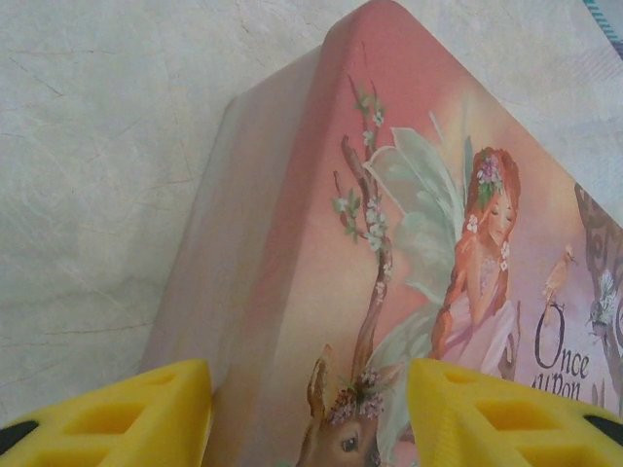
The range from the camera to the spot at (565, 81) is 36 centimeters.
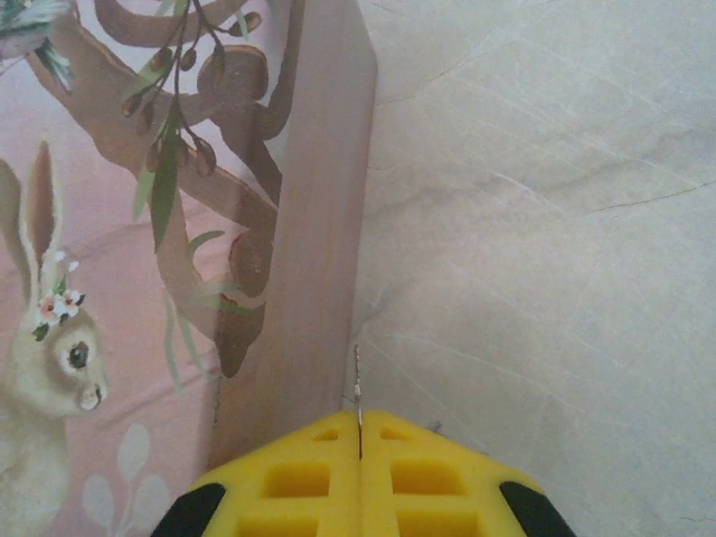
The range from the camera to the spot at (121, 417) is 7 centimeters.
